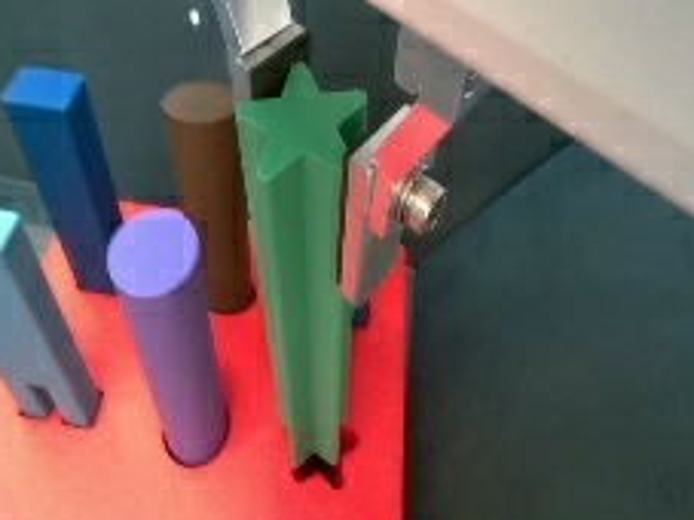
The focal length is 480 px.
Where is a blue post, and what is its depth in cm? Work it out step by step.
Pixel: (50, 114)
Edge pixels: (41, 190), (106, 164)
Size in the image = sqrt((106 - 41)^2 + (190 - 164)^2) = 70 px
Physical size: about 3.3 cm
Depth = focal length * physical size / size in the image = 480 * 3.3 / 70 = 22.6 cm
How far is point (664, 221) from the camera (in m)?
0.23
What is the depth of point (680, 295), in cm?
20.7
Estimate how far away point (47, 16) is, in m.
0.33
